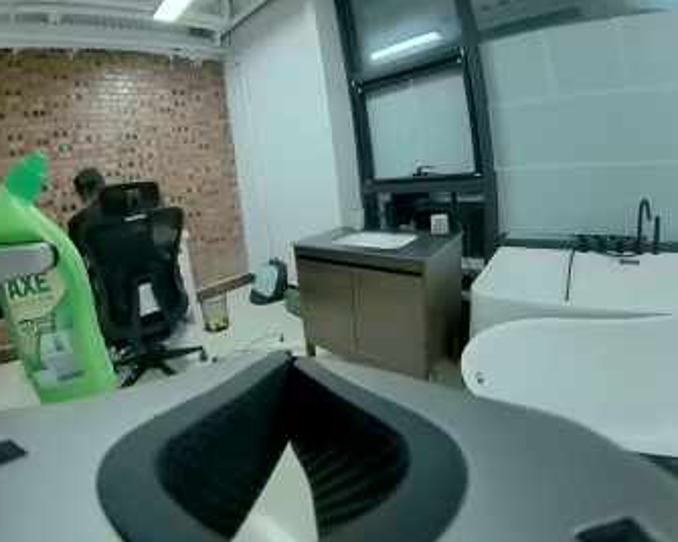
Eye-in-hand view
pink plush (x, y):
Pink plush not visible.
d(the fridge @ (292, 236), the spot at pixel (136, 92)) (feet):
Not visible.
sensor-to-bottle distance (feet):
0.6
